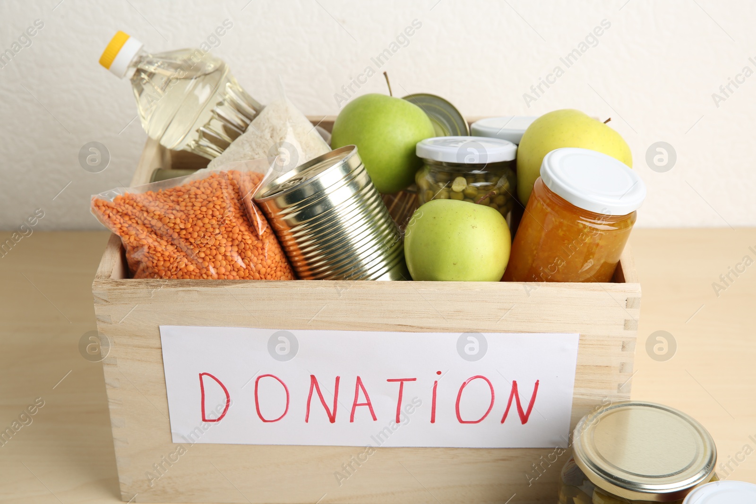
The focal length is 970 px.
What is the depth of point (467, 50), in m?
0.90
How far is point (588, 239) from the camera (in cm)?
62.9
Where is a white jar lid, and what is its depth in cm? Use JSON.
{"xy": [593, 181], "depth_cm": 62.5}
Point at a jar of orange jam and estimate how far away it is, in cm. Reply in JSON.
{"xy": [575, 218], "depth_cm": 62.6}
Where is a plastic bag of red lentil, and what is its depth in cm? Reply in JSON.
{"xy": [196, 226], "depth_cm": 64.5}
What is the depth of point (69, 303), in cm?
86.0
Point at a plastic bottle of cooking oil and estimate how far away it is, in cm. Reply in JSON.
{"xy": [183, 95], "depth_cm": 78.4}
